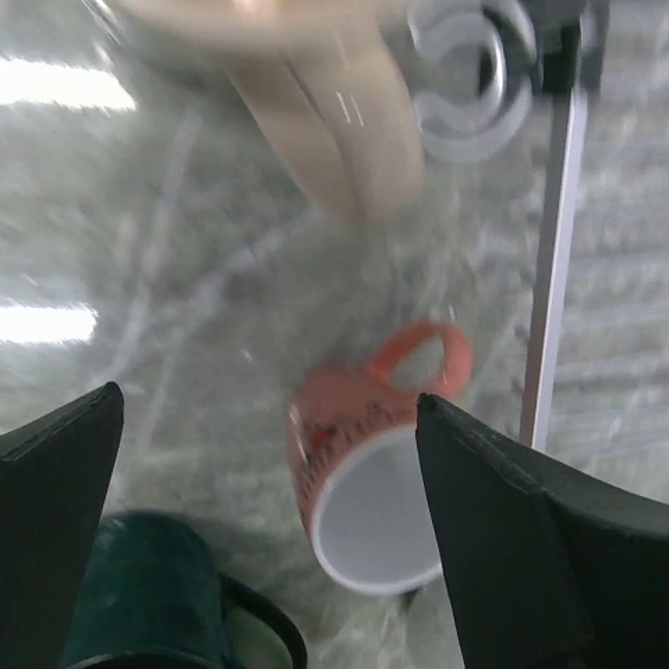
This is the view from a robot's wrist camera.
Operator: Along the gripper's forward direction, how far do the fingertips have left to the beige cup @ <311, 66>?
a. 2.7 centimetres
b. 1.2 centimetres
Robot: a
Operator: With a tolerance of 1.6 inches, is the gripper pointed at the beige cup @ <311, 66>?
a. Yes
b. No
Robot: b
